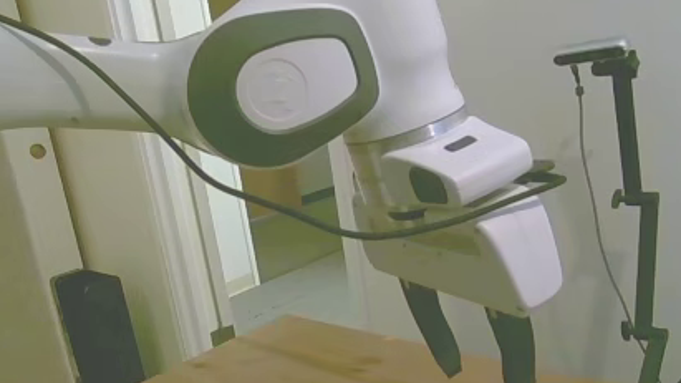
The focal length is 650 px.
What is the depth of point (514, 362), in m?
0.461
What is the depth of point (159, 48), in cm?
46.1
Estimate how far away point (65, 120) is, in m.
0.435
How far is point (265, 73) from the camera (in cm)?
36.0
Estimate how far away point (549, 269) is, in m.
0.403
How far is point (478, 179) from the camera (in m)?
0.383
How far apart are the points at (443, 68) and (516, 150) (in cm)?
7.4
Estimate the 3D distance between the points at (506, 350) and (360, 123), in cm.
18.6
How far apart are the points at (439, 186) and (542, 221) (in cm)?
6.8
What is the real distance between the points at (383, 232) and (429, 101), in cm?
13.5
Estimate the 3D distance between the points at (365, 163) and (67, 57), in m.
0.206
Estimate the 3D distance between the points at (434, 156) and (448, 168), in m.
0.017
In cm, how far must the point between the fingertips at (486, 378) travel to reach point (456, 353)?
4.1
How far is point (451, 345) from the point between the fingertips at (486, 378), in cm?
4.4
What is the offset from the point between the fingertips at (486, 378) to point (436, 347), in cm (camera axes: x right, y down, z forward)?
-3.8, -2.1, 2.3
